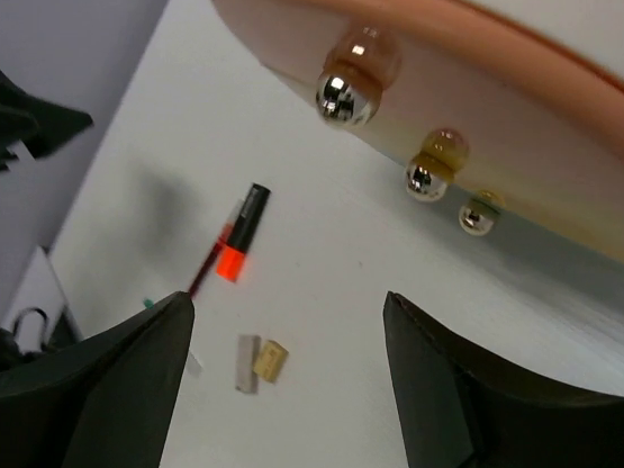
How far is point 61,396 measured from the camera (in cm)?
6.7

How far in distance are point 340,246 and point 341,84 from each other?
26.1 centimetres

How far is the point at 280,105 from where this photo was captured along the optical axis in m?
0.493

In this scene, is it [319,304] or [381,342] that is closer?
[381,342]

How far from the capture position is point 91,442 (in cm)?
7.7

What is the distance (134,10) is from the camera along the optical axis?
0.751 meters

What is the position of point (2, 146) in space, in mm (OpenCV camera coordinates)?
(-247, -69, 348)

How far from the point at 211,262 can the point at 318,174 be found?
164 millimetres

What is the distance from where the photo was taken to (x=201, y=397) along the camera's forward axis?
1.510ft

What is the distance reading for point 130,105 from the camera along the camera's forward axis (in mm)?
728

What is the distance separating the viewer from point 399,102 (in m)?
0.157

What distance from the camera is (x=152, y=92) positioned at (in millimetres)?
689

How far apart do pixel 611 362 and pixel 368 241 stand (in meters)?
0.192

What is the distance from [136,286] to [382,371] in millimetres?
385

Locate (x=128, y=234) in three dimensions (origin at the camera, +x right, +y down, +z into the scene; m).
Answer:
(-0.265, 0.001, 0.633)

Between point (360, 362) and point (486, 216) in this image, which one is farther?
point (360, 362)

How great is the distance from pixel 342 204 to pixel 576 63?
1.042ft

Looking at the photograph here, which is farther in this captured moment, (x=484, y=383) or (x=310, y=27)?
(x=310, y=27)

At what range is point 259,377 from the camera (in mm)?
418

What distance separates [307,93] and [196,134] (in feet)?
1.245

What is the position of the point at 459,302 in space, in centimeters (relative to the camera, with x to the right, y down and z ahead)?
(10.7, 5.0, 31.9)

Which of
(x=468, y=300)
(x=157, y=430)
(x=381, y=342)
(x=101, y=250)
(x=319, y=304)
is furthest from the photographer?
(x=101, y=250)

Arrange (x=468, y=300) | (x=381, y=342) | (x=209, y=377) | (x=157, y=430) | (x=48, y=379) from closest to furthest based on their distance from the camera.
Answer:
(x=48, y=379)
(x=157, y=430)
(x=468, y=300)
(x=381, y=342)
(x=209, y=377)
